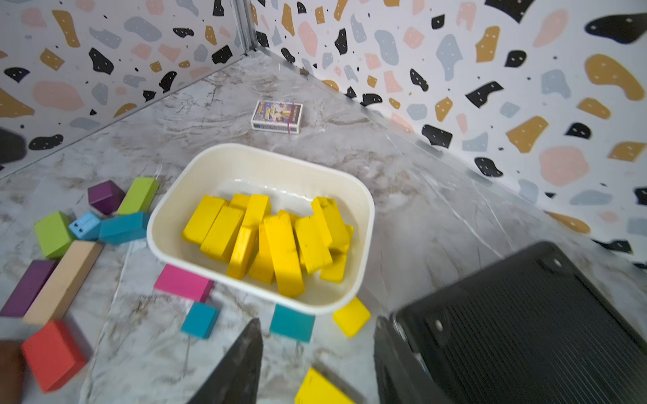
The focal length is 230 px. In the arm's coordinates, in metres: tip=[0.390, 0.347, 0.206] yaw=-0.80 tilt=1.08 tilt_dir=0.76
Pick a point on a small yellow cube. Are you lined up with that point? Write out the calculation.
Small yellow cube: at (317, 392)
Where the gripper would land, going straight down: (316, 356)
Offset right in the image ≈ 0.003 m
Offset up in the image ≈ -0.028 m
Image right, in the arm's axes = (cos(yaw), sin(yaw)) = (cos(-0.80), sin(-0.80)) = (0.697, -0.717)
Image up, in the arm's axes = (-sin(yaw), cos(yaw)) = (0.717, 0.697)
Move = offset right × image right + offset up × image up = 0.003 × (0.697, -0.717) + (-0.028) × (0.717, 0.697) = (-0.018, -0.022) m
Goal = tip + move = (0.390, 0.347) + (-0.018, -0.022) = (0.372, 0.325) m
Length of the move = √((-0.018)² + (-0.022)²) = 0.028 m
Lined up (within 0.02 m)? 0.028 ≥ 0.02, so no
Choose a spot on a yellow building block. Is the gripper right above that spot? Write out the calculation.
Yellow building block: at (210, 206)
Where the gripper would land, going straight down: (316, 356)
Offset right in the image ≈ -0.141 m
Offset up in the image ≈ 0.151 m
Image right, in the arm's axes = (cos(yaw), sin(yaw)) = (cos(-0.80), sin(-0.80)) = (0.697, -0.717)
Image up, in the arm's axes = (-sin(yaw), cos(yaw)) = (0.717, 0.697)
Move = offset right × image right + offset up × image up = -0.141 × (0.697, -0.717) + 0.151 × (0.717, 0.697) = (0.010, 0.206) m
Goal = tip + move = (0.390, 0.347) + (0.010, 0.206) = (0.400, 0.553) m
Length of the move = √(0.010² + 0.206²) = 0.206 m
Lined up (within 0.02 m)? 0.206 ≥ 0.02, so no
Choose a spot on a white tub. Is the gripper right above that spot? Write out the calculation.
White tub: at (232, 169)
Where the gripper would land, going straight down: (316, 356)
Offset right in the image ≈ -0.126 m
Offset up in the image ≈ 0.216 m
Image right, in the arm's axes = (cos(yaw), sin(yaw)) = (cos(-0.80), sin(-0.80)) = (0.697, -0.717)
Image up, in the arm's axes = (-sin(yaw), cos(yaw)) = (0.717, 0.697)
Move = offset right × image right + offset up × image up = -0.126 × (0.697, -0.717) + 0.216 × (0.717, 0.697) = (0.067, 0.241) m
Goal = tip + move = (0.390, 0.347) + (0.067, 0.241) = (0.457, 0.588) m
Length of the move = √(0.067² + 0.241²) = 0.250 m
Lined up (within 0.02 m)? 0.250 ≥ 0.02, so no
